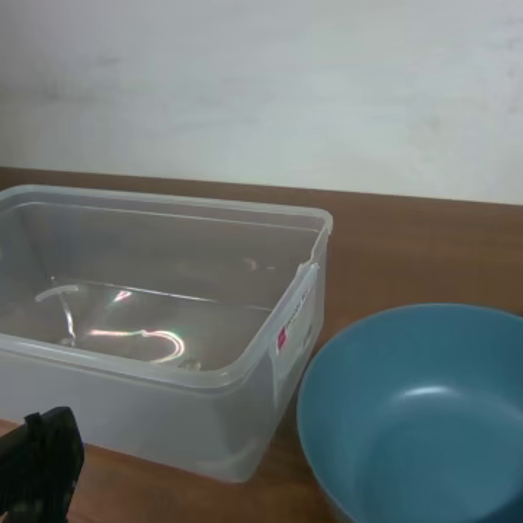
Is it the container @ (140, 314) or the blue bowl @ (439, 387) that's closer to the gripper fingers?
blue bowl

